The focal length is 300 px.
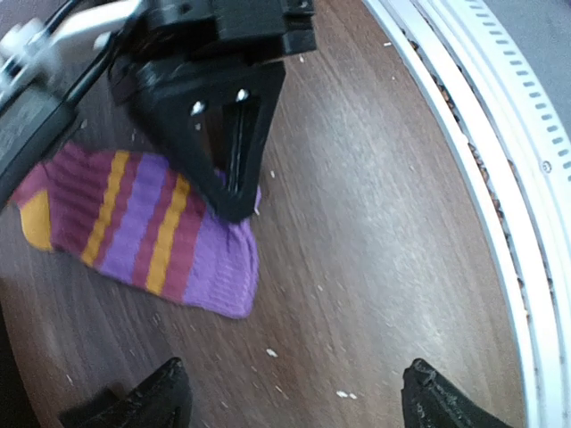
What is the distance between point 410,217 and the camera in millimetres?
176

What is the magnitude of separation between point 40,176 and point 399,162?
0.905 ft

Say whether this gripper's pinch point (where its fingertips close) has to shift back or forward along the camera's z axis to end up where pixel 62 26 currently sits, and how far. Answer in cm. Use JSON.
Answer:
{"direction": "back", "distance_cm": 2.6}

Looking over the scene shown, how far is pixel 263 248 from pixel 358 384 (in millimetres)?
102

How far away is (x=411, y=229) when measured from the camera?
17.5cm

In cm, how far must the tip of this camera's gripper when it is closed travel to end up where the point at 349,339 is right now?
8.1

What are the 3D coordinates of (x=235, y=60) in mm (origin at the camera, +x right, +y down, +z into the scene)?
(-24, -67, 110)

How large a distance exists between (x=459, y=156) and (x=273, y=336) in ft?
0.55

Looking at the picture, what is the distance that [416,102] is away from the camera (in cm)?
18.7

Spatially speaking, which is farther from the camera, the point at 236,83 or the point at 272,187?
the point at 272,187

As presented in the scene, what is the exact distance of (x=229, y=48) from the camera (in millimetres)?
96

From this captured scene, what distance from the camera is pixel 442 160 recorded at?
18.0cm

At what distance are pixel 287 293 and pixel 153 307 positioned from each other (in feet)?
0.28

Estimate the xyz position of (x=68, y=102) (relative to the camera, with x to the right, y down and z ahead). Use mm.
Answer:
(-77, -42, 78)

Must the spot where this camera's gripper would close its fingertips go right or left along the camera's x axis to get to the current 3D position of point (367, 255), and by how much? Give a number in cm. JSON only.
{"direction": "right", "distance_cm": 4.3}

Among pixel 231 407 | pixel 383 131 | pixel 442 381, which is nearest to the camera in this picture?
pixel 442 381

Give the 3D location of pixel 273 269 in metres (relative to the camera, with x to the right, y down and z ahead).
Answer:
(-0.011, 0.027, 0.173)

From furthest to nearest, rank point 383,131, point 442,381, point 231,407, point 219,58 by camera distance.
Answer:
point 383,131 > point 231,407 > point 219,58 > point 442,381

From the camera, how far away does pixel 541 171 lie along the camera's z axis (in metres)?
0.17

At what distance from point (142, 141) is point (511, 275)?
0.27m

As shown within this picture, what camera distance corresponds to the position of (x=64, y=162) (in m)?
0.19

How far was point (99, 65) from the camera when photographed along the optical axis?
0.09m

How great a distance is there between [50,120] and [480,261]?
23.3cm

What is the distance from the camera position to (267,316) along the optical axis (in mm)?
169

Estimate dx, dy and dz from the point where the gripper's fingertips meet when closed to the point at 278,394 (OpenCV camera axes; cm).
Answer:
(-1.0, 5.1, 6.9)

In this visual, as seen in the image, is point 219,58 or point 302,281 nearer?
point 219,58

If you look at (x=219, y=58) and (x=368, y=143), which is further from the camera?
(x=368, y=143)
